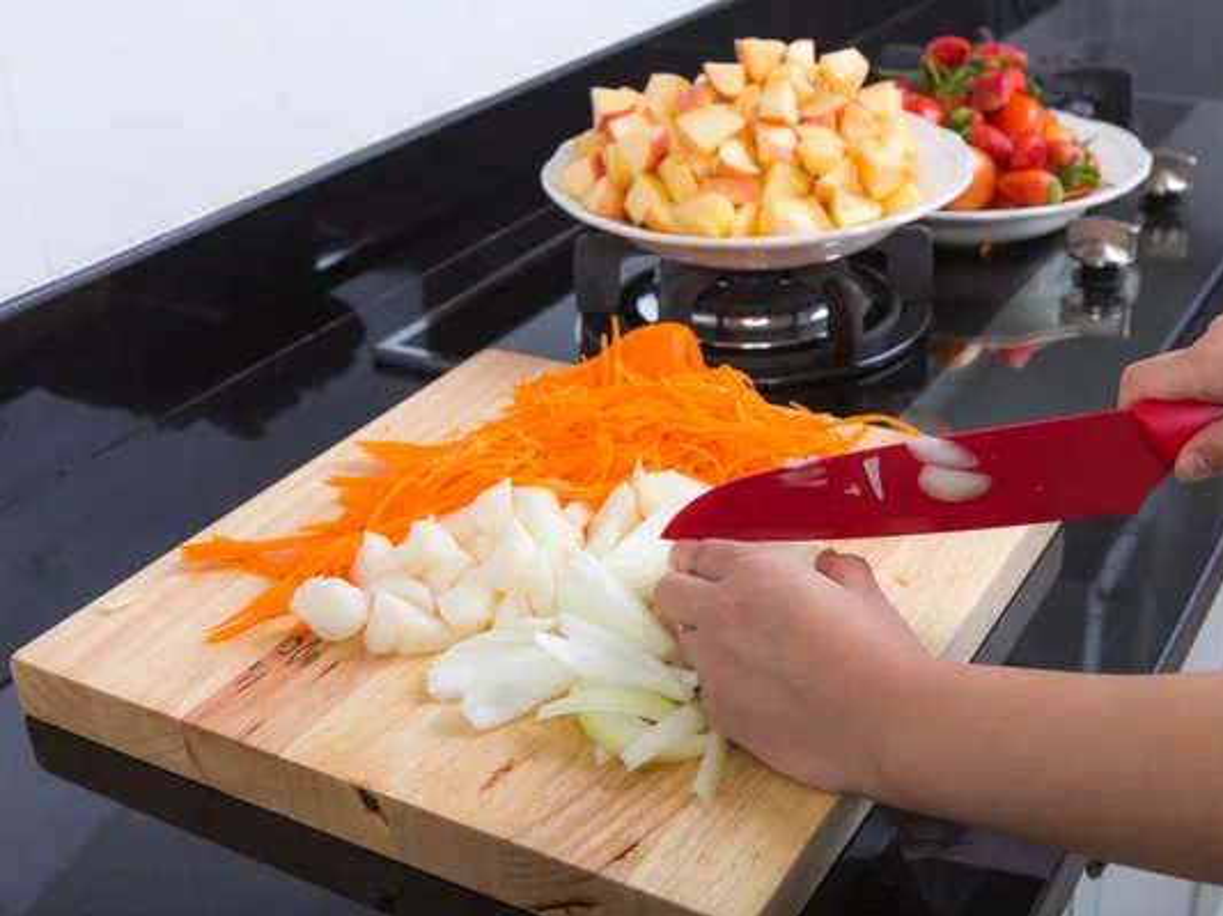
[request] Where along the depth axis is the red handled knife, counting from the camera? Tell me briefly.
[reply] 102.4 centimetres.
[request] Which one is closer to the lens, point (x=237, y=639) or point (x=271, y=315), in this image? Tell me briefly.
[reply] Pretty sure it's point (x=237, y=639).
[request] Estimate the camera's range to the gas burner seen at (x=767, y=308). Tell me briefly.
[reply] About 130.8 centimetres.
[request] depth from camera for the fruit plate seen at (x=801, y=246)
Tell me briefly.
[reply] Looks like 123.1 centimetres.
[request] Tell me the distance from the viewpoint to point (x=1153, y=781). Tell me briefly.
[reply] 85.2 centimetres, roughly.
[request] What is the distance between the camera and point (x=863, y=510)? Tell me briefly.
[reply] About 102.6 centimetres from the camera.
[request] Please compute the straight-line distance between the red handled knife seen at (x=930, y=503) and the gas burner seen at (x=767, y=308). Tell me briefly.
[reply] ~30.7 centimetres
